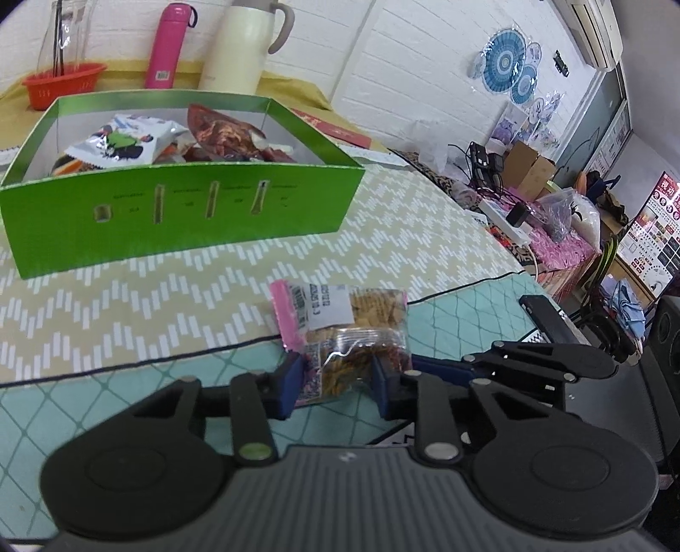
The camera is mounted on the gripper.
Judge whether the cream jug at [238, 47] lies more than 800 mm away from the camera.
No.
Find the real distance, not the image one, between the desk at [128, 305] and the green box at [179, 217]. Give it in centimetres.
6.5 cm.
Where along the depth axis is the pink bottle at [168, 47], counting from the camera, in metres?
0.403 m.
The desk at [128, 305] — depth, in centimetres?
15.4 cm.
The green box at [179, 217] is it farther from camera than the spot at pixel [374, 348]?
Yes.
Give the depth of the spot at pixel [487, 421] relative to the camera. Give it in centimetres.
7.1 cm.
